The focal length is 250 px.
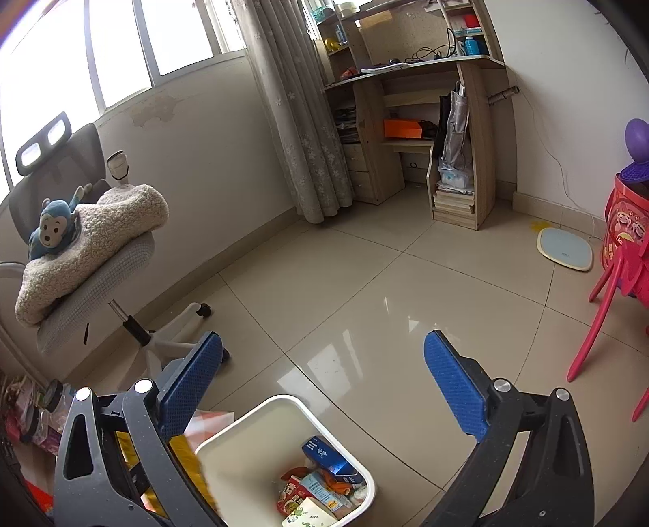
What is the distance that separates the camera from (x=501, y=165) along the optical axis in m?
0.928

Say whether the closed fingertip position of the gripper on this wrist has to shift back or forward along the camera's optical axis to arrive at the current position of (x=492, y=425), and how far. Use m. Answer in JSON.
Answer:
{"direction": "back", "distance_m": 0.082}

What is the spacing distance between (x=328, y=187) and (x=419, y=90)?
72.7 centimetres

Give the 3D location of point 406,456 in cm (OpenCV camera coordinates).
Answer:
(17.9, 42.0, 40.7)

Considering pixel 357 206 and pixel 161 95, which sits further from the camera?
pixel 357 206

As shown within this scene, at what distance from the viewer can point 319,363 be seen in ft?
2.234

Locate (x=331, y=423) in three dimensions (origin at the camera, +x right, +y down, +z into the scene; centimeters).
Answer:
(1.6, 38.9, 52.5)

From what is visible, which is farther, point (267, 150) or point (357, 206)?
point (357, 206)

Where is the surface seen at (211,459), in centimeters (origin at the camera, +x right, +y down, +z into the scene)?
(-18.4, 31.6, 28.1)

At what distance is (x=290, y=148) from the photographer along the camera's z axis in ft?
3.493

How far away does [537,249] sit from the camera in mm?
708

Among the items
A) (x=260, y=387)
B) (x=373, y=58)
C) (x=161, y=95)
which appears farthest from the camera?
(x=373, y=58)

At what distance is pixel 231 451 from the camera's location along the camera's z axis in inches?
11.99

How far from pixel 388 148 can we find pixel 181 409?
1470 millimetres

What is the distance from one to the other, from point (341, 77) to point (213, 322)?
5.023 feet

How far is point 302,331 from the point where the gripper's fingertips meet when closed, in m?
0.696

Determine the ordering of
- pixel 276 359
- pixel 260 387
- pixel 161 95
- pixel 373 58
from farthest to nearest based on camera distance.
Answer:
pixel 373 58, pixel 161 95, pixel 276 359, pixel 260 387

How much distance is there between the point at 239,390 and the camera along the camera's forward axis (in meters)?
0.663

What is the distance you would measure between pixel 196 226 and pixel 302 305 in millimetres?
731

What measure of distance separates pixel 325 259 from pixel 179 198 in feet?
2.601

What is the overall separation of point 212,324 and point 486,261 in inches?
43.32

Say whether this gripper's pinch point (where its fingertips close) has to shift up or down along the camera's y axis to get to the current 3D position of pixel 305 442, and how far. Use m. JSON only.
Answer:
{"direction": "down", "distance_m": 0.315}

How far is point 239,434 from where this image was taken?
12.27 inches

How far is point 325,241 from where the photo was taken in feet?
3.983

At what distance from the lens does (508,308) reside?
1.955 ft

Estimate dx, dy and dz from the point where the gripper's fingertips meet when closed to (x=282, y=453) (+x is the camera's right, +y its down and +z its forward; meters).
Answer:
(-0.082, 0.327, 0.248)

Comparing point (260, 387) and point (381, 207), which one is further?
point (381, 207)
